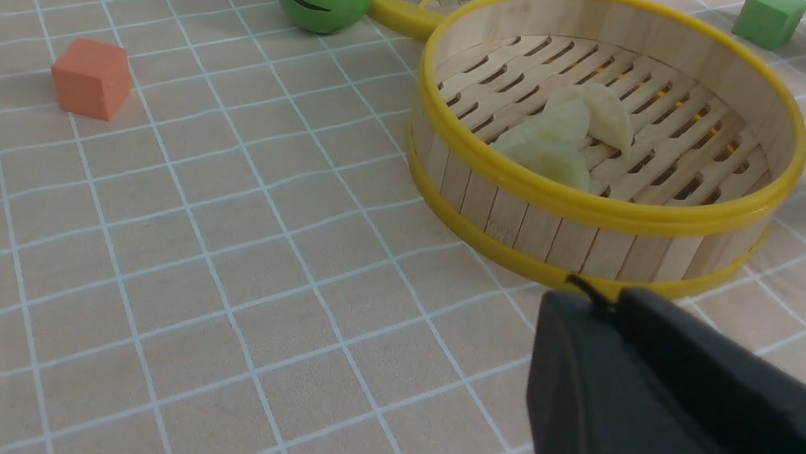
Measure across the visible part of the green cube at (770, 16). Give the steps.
Physical size ≈ 4.7 cm
Edges: (743, 3), (796, 30)
Size in the image = sqrt((796 - 743)^2 + (30 - 3)^2) = 59 px
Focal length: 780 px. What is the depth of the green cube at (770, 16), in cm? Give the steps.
Distance = focal length * physical size / size in the image = 780 * 4.7 / 59 = 62.1 cm
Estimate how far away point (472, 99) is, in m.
0.510
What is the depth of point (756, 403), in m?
0.087
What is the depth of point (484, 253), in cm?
44.6
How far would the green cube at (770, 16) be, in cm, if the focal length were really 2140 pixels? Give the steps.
Distance = focal length * physical size / size in the image = 2140 * 4.7 / 59 = 170.5 cm
